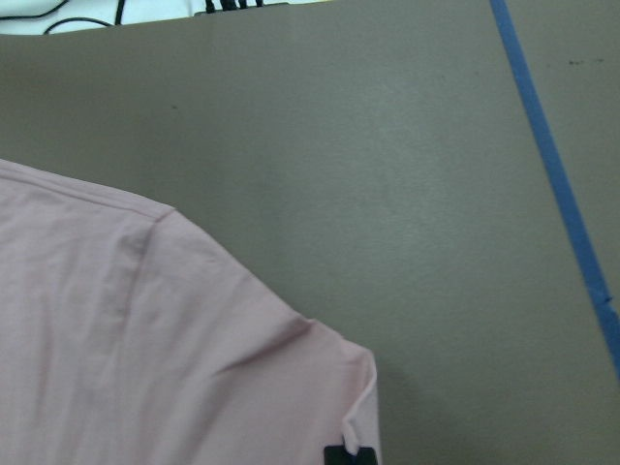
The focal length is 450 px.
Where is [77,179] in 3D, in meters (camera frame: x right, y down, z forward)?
(-0.139, -0.031, 0.266)

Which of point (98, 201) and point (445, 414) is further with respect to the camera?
point (98, 201)

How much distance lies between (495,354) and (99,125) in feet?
0.861

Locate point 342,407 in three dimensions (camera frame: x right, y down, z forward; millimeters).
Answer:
(14, 81, 205)

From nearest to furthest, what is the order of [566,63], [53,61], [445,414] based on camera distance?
[445,414], [566,63], [53,61]

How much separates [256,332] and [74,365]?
0.298ft

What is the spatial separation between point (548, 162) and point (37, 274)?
0.288m

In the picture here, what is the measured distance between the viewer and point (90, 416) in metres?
0.210

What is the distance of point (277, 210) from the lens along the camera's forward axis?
0.819 feet

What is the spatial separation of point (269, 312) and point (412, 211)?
94 mm

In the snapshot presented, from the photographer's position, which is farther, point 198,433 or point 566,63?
point 566,63

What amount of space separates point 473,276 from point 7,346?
9.40 inches

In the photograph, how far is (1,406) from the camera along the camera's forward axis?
214 mm

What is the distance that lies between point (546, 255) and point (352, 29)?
19.0cm

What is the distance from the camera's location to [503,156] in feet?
0.837

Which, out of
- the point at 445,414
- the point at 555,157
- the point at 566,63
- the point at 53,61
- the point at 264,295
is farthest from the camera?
the point at 53,61

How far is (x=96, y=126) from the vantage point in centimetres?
28.1

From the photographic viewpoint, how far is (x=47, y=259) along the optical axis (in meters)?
0.245

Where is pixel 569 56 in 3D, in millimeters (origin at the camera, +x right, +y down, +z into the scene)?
(163, -110, 282)

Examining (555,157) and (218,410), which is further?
(555,157)

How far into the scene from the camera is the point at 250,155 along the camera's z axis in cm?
26.6

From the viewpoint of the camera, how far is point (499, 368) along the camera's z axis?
0.209m

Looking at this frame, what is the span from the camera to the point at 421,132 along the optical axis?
265 millimetres
